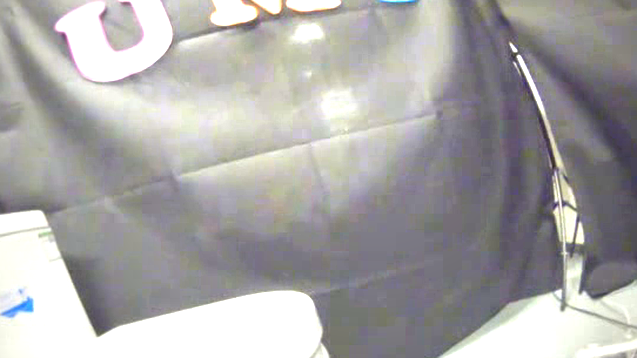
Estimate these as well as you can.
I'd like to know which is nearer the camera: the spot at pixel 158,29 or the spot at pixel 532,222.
the spot at pixel 158,29
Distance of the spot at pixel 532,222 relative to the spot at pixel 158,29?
roughly 109.8 centimeters
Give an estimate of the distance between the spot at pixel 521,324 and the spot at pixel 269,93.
roughly 94.7 centimeters
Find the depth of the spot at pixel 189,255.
roughly 76.8 centimeters
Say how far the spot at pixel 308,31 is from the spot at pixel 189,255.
roughly 66.0 centimeters
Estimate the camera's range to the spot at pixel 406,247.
roughly 85.3 centimeters
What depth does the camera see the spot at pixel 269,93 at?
roughly 83.5 centimeters
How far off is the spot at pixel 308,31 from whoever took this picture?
roughly 87.0 centimeters
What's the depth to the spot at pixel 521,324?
roughly 91.5 centimeters
